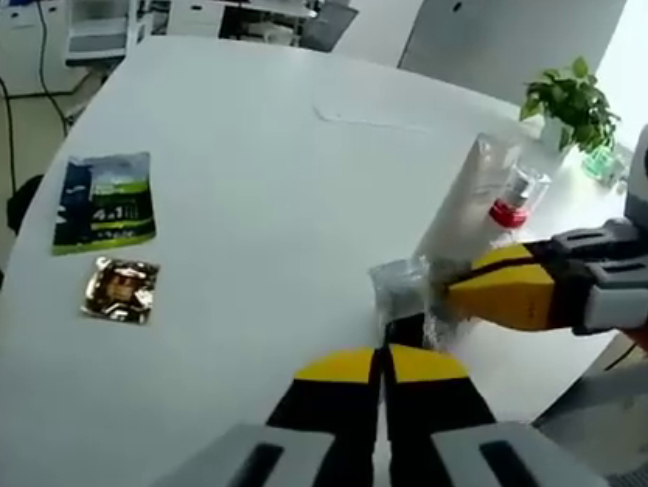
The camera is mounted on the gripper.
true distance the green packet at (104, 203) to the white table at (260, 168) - 20.8 cm
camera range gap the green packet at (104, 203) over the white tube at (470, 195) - 9.7 cm
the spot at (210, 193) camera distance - 36.3 cm
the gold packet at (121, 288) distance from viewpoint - 24.8 cm
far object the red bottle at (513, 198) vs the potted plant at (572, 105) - the potted plant
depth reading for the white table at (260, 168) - 42.1 cm
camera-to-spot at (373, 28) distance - 246.3 cm
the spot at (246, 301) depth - 27.9 cm
